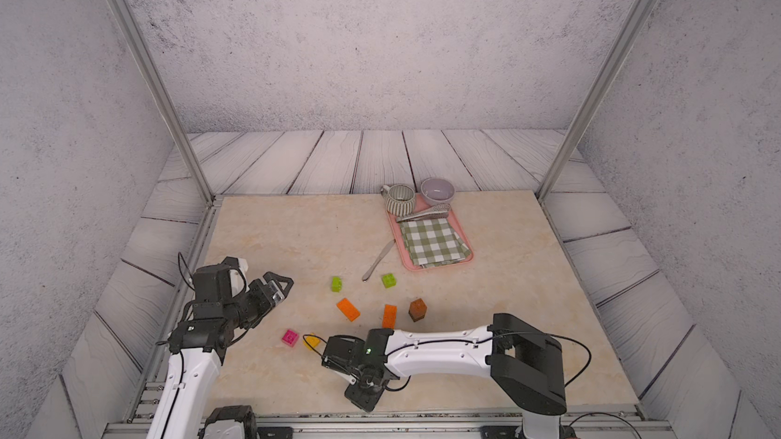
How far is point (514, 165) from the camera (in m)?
1.184
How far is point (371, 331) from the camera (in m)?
0.631
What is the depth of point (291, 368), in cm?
86.0
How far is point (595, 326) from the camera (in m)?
0.931
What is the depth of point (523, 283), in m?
1.022
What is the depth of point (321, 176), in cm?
120.7
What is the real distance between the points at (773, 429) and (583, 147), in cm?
73.5
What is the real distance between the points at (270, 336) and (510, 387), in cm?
63.3
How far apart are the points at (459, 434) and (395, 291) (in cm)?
37.0
